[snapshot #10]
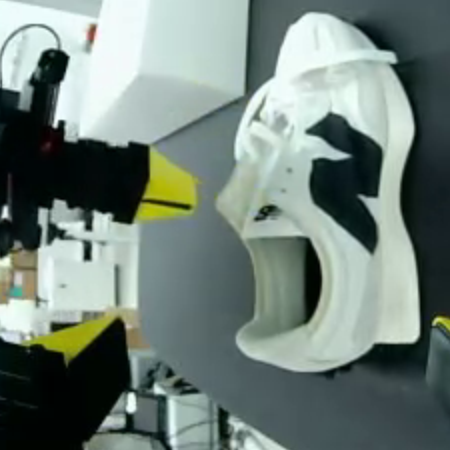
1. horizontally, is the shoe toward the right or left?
right
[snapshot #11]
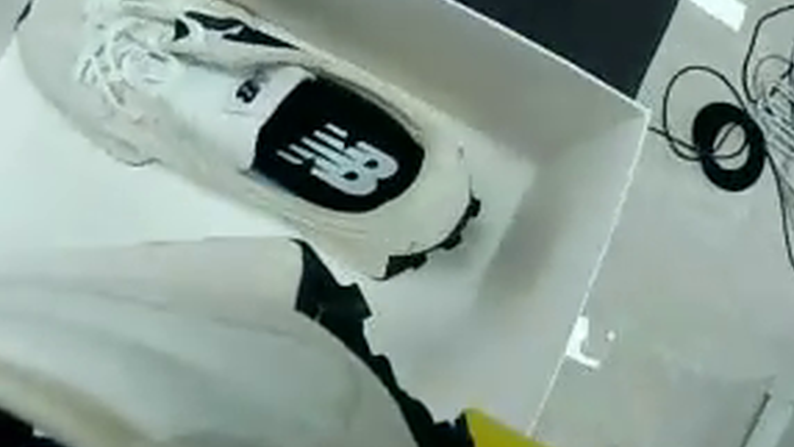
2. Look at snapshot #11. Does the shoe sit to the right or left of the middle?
left
